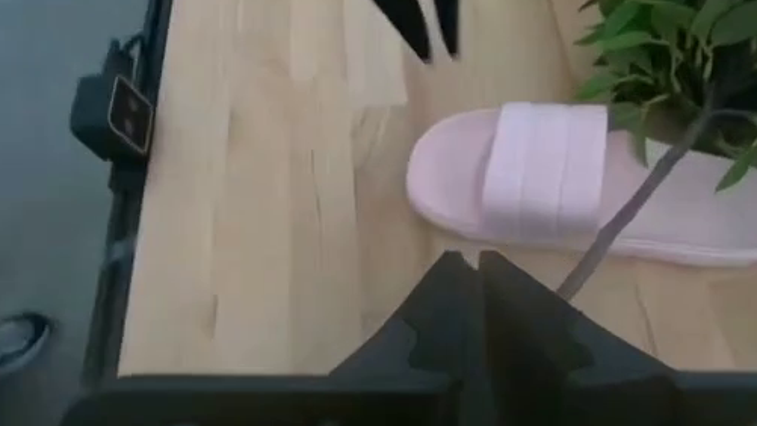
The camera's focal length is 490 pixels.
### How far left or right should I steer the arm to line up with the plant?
17.4 centimetres to the right

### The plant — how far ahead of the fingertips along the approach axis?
18.9 centimetres

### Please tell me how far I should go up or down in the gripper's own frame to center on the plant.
3.2 centimetres up

